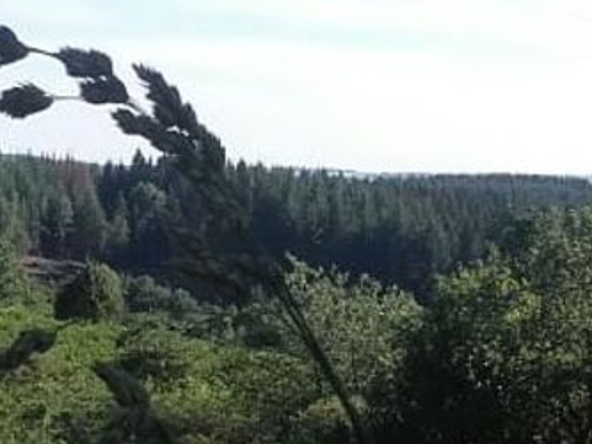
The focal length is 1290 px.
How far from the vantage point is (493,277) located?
25830 millimetres

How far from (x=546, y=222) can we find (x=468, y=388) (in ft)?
21.5

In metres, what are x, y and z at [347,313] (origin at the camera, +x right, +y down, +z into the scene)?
(1.26, 2.26, 31.98)

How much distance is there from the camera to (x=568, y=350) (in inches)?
917

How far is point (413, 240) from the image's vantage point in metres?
80.0

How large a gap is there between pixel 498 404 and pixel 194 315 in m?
21.9

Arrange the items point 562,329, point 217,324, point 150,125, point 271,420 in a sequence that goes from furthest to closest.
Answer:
point 271,420 > point 562,329 > point 217,324 > point 150,125

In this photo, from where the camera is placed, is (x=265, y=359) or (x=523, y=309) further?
(x=265, y=359)

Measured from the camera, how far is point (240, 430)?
1189 inches

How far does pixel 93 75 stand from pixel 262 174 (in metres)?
0.78

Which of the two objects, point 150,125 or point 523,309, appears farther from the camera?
point 523,309

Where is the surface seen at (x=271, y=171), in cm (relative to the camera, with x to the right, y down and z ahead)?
(-4, -8, 194)

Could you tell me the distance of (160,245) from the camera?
1000 mm

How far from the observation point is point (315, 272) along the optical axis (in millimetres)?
31136

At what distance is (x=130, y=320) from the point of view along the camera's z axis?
401 cm

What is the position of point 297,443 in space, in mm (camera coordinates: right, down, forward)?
(44, 4413, 25591)

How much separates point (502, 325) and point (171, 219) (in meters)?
23.1

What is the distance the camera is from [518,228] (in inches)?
1325

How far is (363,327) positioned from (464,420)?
9180 mm

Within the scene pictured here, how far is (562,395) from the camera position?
22.9m

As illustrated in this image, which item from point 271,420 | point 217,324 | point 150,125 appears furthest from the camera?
point 271,420

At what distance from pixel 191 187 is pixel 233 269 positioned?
0.10 m
